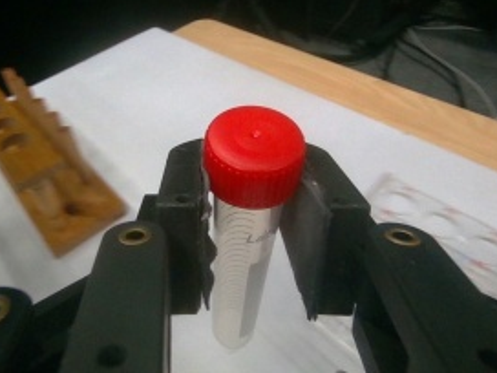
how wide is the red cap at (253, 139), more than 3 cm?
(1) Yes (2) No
(2)
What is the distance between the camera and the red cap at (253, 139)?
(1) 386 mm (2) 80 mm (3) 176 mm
(2)
